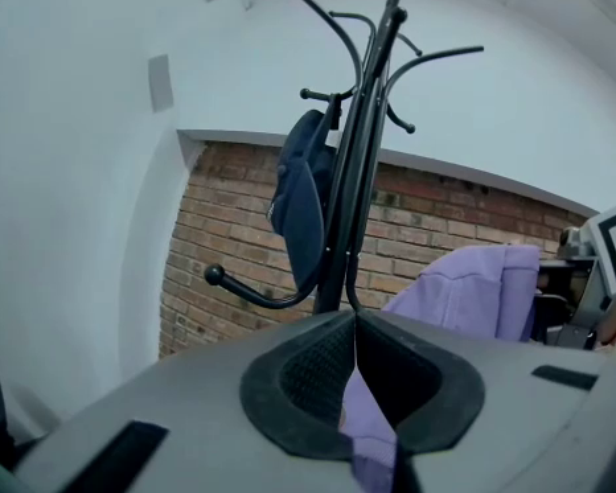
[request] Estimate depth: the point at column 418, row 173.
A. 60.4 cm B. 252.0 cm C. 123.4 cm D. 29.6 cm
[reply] A. 60.4 cm
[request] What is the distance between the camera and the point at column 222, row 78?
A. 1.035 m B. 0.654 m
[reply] B. 0.654 m
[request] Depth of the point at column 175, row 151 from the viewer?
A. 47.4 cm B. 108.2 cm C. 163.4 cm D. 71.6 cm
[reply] D. 71.6 cm
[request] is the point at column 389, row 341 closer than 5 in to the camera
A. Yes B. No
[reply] A. Yes
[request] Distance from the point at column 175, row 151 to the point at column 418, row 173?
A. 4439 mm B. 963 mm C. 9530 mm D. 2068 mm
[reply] B. 963 mm
